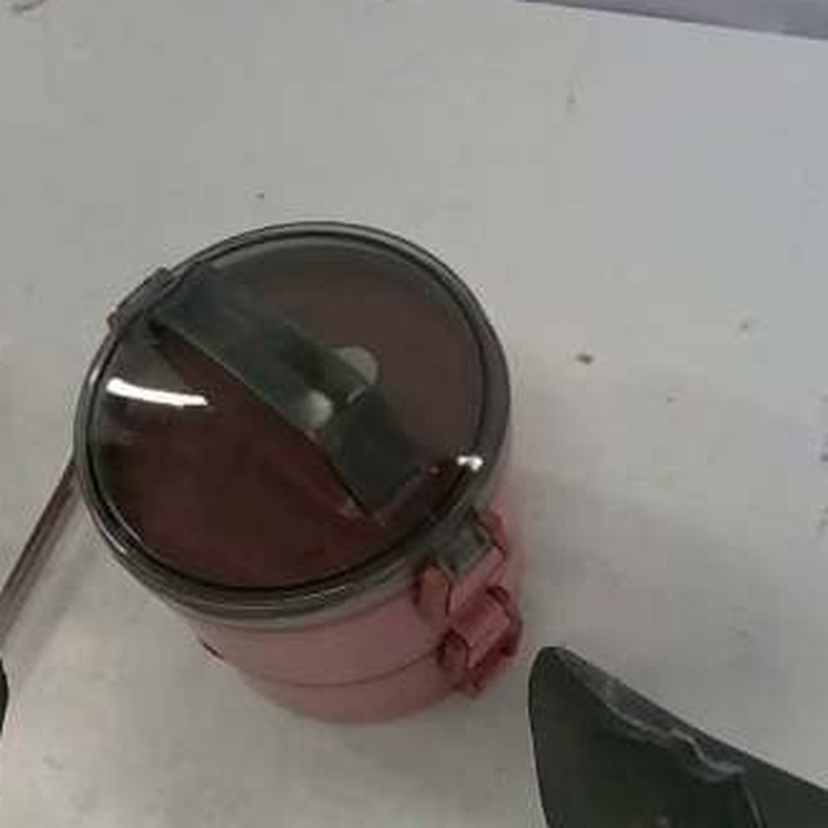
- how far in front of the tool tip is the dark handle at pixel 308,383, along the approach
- about 5.4 in
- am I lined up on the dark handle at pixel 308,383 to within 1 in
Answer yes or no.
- no
